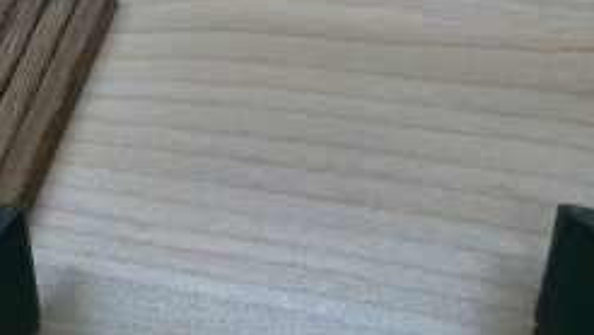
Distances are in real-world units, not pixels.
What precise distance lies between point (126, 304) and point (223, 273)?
0.02m

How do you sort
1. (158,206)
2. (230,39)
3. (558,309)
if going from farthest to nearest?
(230,39), (158,206), (558,309)

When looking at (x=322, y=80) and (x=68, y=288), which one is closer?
(x=68, y=288)

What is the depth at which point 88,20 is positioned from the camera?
118 millimetres

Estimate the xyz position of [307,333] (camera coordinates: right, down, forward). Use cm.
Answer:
(0.2, 3.1, 9.6)

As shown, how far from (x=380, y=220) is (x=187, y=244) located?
0.128ft

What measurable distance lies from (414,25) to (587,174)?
52mm

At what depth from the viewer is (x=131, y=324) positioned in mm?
93

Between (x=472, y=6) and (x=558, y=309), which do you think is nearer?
(x=558, y=309)

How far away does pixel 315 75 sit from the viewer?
12.4 cm

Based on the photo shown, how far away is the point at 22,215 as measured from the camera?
2.94 inches

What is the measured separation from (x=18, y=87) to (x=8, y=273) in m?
0.05

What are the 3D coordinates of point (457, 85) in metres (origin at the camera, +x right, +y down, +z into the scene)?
(0.036, -0.019, 0.126)

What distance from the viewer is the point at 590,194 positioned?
0.12m

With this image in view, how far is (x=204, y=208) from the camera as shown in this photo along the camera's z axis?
105mm

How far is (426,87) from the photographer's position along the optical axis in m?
0.12

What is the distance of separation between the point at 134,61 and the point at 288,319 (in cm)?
7.0

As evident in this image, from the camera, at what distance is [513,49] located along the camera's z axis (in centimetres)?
13.3

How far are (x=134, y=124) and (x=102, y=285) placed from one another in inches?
1.45

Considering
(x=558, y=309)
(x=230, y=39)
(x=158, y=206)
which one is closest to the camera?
(x=558, y=309)

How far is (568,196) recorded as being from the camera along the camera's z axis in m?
0.12

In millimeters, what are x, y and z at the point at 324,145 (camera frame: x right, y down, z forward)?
(6, -5, 115)

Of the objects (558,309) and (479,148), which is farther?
(479,148)
